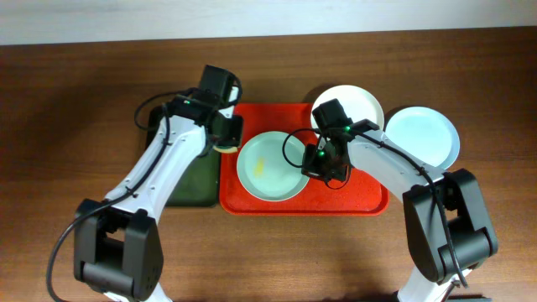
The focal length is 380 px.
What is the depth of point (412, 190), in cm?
48.4
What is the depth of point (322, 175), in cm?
82.3
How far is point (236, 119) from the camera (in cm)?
77.1
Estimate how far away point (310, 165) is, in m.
0.823
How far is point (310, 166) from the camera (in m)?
0.822
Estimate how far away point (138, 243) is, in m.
0.436
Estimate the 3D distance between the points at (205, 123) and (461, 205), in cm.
38.0
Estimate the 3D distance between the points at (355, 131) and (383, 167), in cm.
11.2
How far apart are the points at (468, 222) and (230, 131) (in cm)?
45.4
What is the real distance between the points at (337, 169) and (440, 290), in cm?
30.5
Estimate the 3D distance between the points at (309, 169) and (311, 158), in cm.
2.6
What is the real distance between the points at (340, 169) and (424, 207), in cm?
32.1
